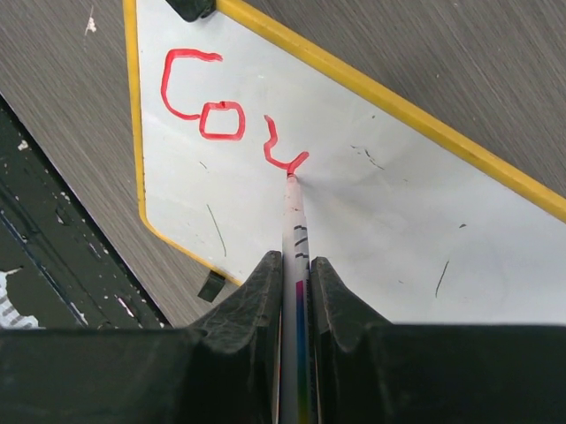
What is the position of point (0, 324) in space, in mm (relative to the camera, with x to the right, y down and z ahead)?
(-258, 103, 360)

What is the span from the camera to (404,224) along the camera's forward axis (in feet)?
0.567

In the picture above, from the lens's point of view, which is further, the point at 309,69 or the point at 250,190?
the point at 250,190

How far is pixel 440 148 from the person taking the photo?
0.448ft

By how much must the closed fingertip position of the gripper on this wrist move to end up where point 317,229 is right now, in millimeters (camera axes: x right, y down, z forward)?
(13, -11, 57)

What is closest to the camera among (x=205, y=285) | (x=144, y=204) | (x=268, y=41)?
(x=268, y=41)

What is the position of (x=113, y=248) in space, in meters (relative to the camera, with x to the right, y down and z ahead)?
(-0.148, 0.032, 0.342)

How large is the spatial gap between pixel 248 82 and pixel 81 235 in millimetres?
258

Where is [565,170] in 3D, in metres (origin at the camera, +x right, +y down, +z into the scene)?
(0.225, -0.033, 0.290)

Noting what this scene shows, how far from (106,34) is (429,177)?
0.976ft

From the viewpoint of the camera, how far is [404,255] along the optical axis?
0.188m

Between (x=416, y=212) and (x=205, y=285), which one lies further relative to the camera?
(x=205, y=285)

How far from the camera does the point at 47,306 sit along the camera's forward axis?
352 millimetres

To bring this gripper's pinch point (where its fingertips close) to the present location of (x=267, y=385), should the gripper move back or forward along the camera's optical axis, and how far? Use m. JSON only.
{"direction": "back", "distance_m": 0.067}

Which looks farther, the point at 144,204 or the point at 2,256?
the point at 2,256

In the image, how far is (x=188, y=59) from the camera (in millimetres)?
163

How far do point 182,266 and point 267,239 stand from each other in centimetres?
12.9

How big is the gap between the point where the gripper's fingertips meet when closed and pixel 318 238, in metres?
0.064

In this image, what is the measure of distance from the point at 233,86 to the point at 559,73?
27.0cm

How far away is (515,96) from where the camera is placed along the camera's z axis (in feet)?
0.947

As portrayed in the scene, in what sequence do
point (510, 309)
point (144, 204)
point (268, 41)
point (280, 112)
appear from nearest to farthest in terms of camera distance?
point (268, 41) → point (280, 112) → point (510, 309) → point (144, 204)

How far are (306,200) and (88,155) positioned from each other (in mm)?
232

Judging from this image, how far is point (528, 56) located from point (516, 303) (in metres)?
0.212

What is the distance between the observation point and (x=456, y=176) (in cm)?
14.2

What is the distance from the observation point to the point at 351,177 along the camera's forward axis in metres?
0.167

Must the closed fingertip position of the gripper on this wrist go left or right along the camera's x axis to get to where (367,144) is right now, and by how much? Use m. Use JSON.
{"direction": "right", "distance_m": 0.028}

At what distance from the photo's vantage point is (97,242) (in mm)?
343
